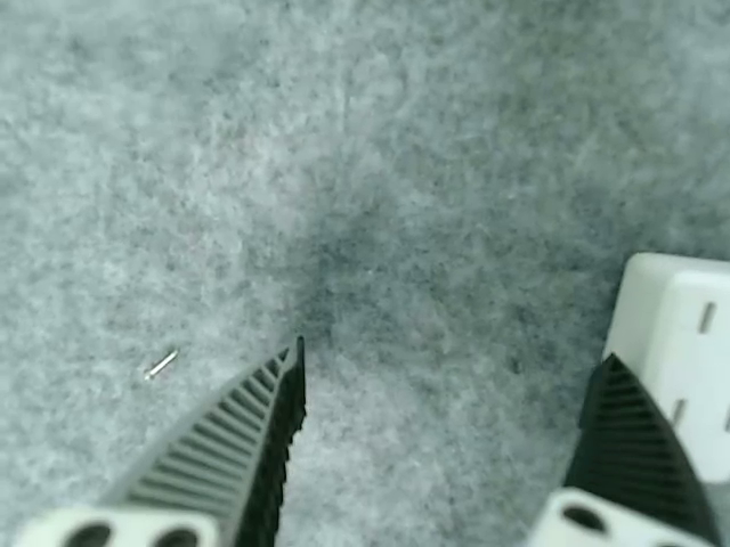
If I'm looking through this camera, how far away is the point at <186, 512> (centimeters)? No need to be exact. around 8 centimeters
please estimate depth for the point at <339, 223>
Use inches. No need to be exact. around 5 inches
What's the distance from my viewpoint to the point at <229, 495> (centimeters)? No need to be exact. around 8 centimeters
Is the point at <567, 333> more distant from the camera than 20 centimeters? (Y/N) N
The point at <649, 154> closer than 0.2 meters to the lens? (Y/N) Y
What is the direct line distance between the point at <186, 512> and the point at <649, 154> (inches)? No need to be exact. around 5 inches
